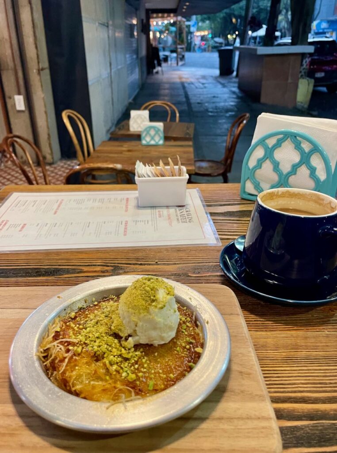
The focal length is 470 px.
**Please determine how far apart the metal serving dish near (116, 413) and the knafeh dessert near (123, 344) are. [inches]**
That's roughly 2.6 inches.

**Compute the depth of the metal serving dish in camera coordinates. [inches]**
The depth is 13.2 inches.

**Report the depth value at the knafeh dessert. [inches]**
I'd say 15.4 inches.

